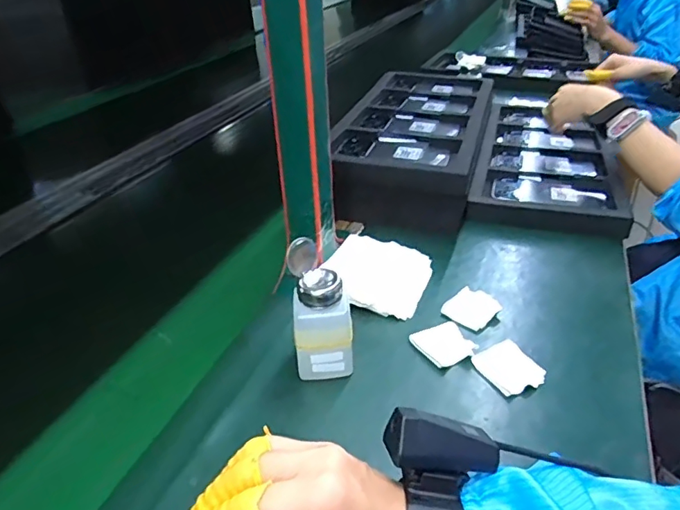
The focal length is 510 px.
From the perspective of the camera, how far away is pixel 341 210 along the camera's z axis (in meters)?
0.761

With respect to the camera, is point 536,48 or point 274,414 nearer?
point 274,414

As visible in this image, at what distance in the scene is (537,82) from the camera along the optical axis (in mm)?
1219

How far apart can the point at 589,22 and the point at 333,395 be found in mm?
1372

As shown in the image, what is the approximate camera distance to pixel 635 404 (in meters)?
0.445

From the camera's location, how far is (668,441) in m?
0.673

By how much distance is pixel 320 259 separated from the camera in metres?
0.598

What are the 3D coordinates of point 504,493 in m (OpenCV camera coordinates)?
(0.102, 0.148, 0.313)

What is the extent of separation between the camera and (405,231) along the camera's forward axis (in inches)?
29.04

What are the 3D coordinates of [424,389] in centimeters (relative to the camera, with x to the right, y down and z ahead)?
(8.0, 12.7, 48.1)

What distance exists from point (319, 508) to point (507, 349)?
29.7cm

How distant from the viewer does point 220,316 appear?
0.584 meters

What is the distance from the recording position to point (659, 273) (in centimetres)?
80.6

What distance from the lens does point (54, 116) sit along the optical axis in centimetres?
121.2

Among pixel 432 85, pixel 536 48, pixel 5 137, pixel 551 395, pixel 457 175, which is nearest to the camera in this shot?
pixel 551 395

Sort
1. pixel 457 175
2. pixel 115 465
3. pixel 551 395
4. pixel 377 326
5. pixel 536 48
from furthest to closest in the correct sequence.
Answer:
pixel 536 48 → pixel 457 175 → pixel 377 326 → pixel 551 395 → pixel 115 465

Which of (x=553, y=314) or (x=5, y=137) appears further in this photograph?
(x=5, y=137)

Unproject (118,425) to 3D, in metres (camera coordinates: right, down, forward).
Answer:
(-0.185, 0.142, 0.435)

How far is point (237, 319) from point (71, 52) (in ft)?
3.091

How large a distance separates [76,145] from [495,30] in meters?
1.549

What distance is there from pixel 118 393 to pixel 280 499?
0.838 feet

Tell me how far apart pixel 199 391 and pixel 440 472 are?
0.250 meters

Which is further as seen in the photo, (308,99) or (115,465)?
(308,99)
